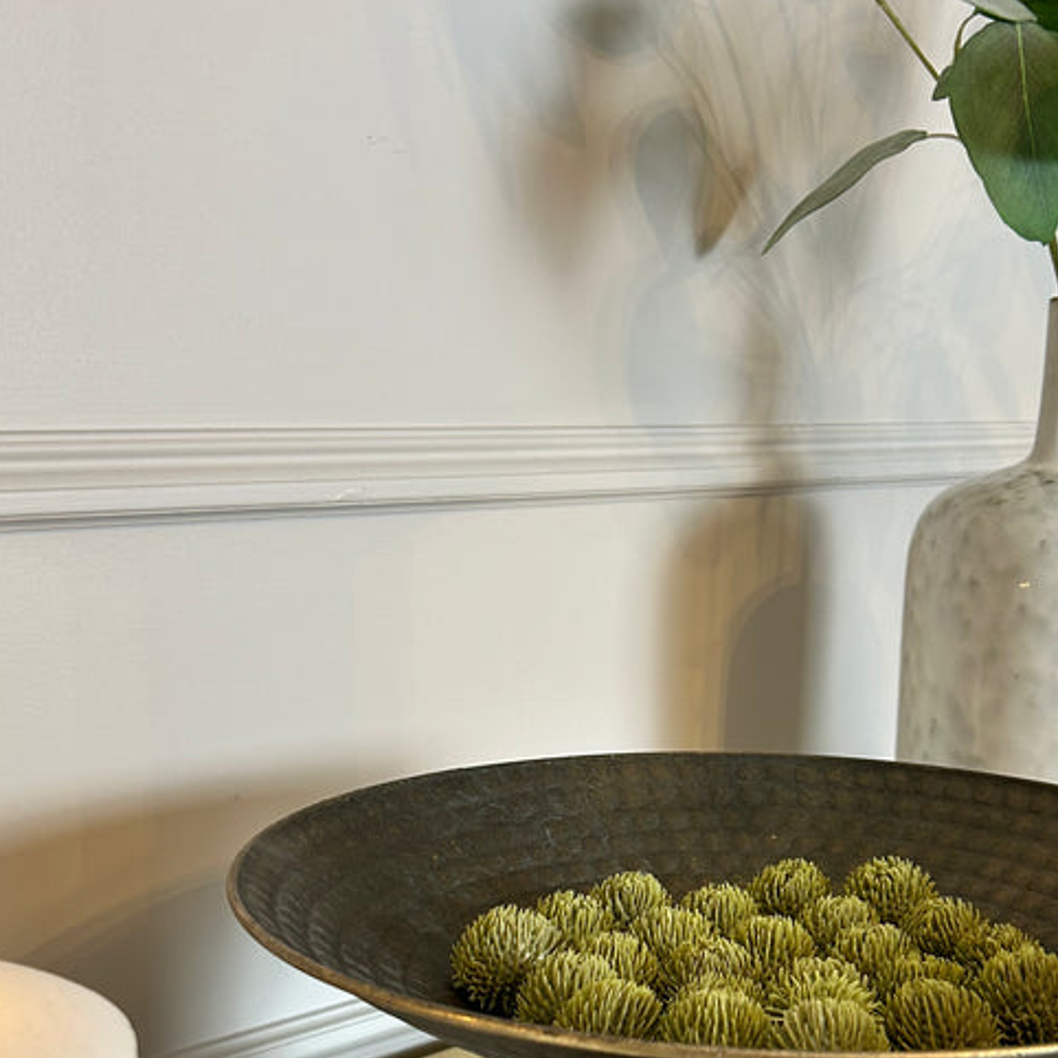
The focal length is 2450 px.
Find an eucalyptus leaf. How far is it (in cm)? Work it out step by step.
Position in the image: (1017, 121)
Endpoints: (999, 23), (1034, 242)
Apparent size = √((1034 - 999)² + (242 - 23)²) = 222 px
Physical size ≈ 7.6 cm
Depth = focal length · physical size / apparent size = 2450 · 7.6 / 222 = 83.9 cm
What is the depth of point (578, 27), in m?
0.869
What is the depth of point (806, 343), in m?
0.997
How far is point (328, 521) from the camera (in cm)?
83.0
